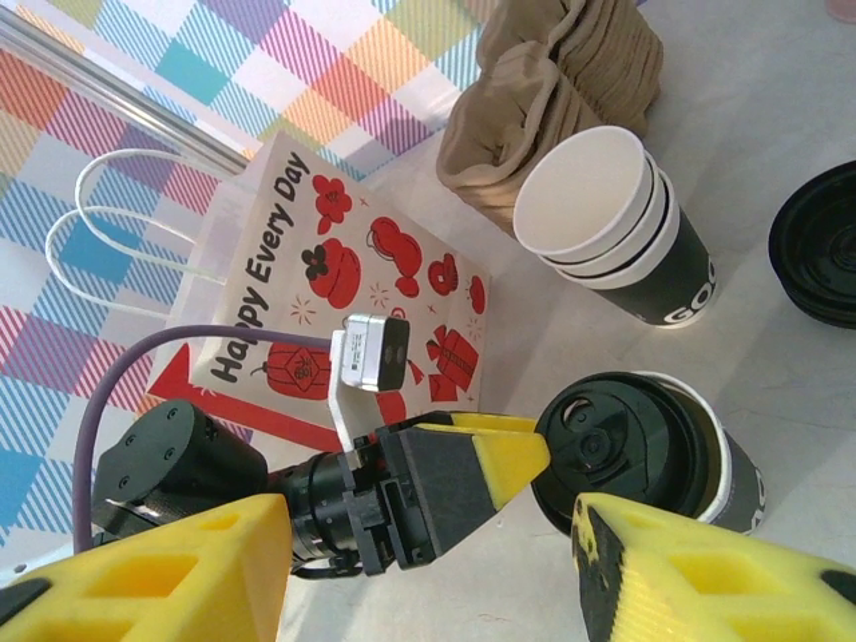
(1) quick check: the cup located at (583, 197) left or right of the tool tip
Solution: Right.
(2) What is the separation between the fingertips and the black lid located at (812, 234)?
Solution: 0.327m.
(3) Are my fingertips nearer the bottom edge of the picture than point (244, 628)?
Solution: No.
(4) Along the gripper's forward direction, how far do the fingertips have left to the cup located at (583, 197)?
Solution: 0.251m.
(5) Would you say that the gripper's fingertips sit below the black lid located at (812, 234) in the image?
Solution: Yes.
